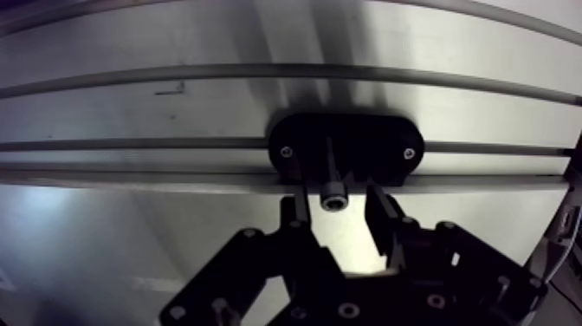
the point at <55, 55> depth from viewpoint - 181 mm
the point at <389, 218> distance to camera - 141 mm
estimated 3D distance, the point at <24, 197> to the point at <55, 55> - 143 mm
the point at <24, 197> z-depth - 238 mm
depth at the point at <119, 29> - 174 mm
the point at <176, 214> behind the point at <172, 310> (depth) - 154 mm
